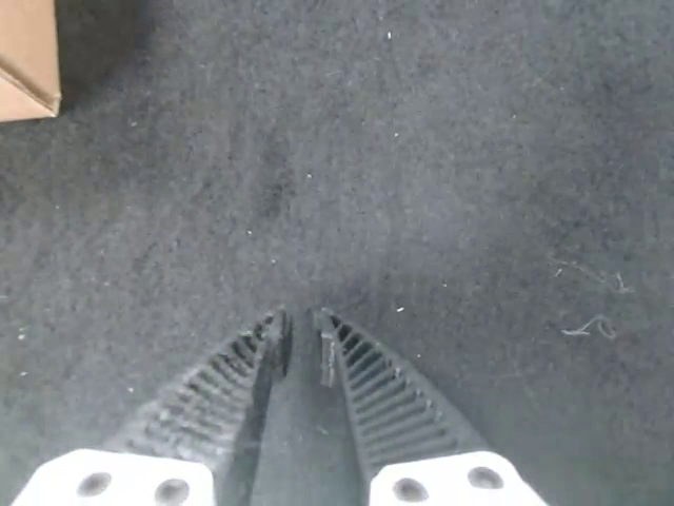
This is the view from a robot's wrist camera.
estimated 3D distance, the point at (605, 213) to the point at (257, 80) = 11.4 centimetres
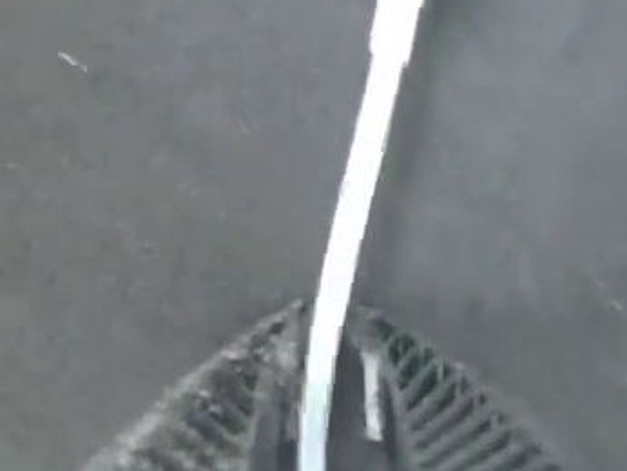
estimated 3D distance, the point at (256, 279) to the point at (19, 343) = 3.7 centimetres
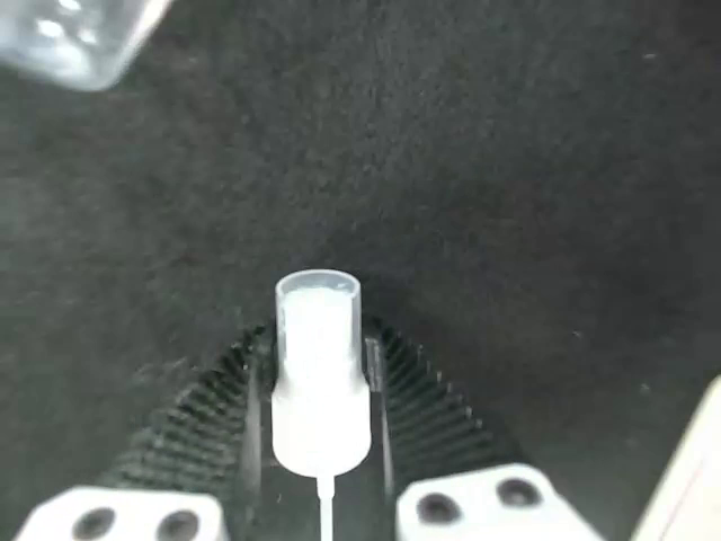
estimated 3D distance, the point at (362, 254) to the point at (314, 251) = 1.2 centimetres
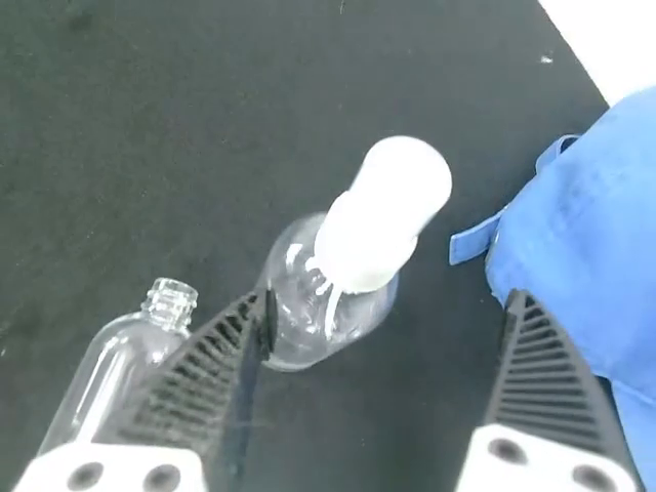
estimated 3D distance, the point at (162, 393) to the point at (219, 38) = 25.7 centimetres
